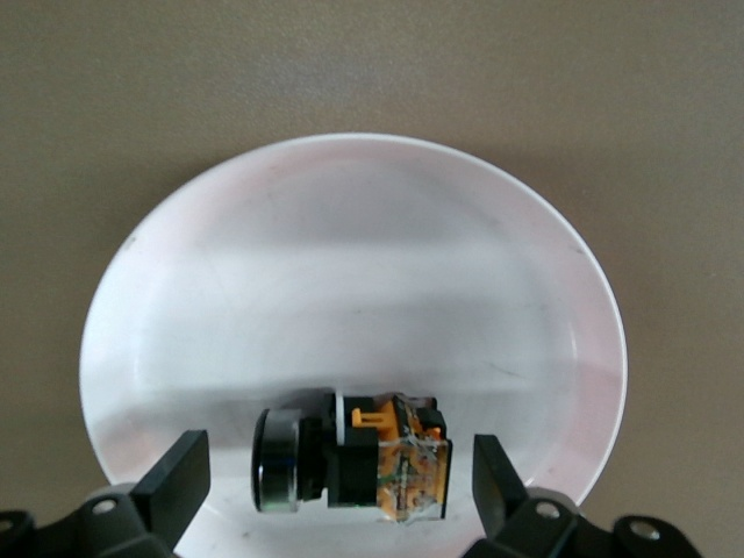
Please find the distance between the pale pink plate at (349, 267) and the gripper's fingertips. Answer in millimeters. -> 65 mm.
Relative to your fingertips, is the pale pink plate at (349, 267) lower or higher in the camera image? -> The pale pink plate at (349, 267) is higher in the camera image.
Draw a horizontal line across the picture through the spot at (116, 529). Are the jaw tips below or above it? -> The jaw tips appear above the spot at (116, 529) in the picture.
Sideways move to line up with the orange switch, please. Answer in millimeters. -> Something like 6 mm to the right.
